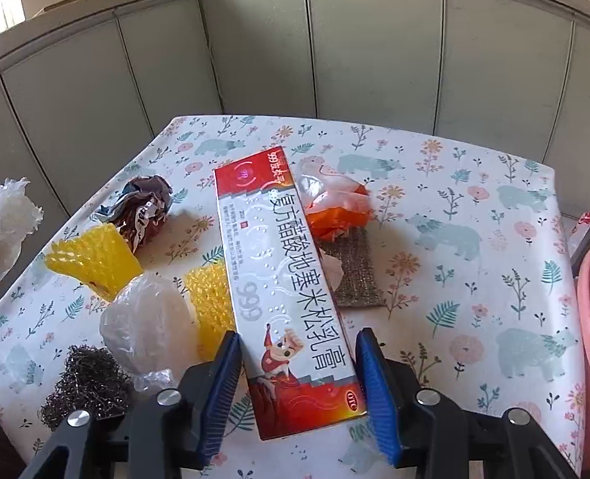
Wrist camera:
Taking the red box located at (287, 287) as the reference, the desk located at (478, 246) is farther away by 0.104 metres.
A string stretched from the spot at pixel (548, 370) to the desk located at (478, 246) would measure 0.116 metres.
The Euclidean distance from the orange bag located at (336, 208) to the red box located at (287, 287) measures 0.099 metres.
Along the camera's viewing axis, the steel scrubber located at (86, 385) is 0.133 metres out.
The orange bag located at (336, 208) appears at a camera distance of 0.208 metres.
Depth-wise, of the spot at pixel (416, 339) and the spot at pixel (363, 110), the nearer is the spot at pixel (416, 339).
